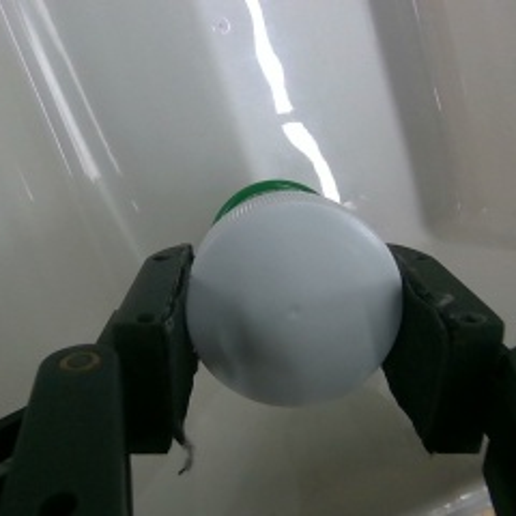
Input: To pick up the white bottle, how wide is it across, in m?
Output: Roughly 0.041 m
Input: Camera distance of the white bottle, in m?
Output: Roughly 0.087 m
